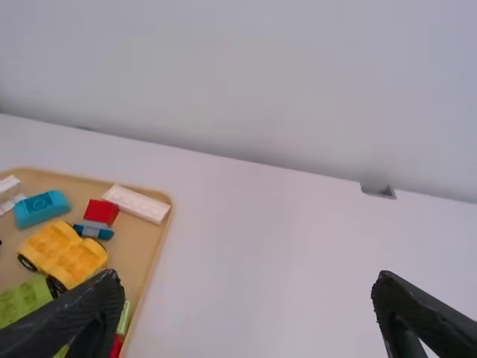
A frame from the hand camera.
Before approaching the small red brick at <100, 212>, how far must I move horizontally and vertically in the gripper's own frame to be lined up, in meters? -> left: 0.194 meters and down: 0.136 meters
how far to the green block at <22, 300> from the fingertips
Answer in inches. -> ~12.6 inches
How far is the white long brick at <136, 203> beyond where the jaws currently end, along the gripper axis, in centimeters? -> ~29.5 centimeters
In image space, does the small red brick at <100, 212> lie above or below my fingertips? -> above
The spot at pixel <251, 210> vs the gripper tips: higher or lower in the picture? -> higher
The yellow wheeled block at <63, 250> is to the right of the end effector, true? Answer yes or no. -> no
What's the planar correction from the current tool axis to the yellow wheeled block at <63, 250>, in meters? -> left: 0.217 meters and down: 0.153 meters
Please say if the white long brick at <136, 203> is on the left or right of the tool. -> left
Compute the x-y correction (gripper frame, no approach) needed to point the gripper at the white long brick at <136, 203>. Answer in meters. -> left: 0.159 meters and down: 0.142 meters
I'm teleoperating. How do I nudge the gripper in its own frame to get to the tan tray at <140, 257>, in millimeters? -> left: 137 millimeters, down: 182 millimeters and forward: 226 millimeters
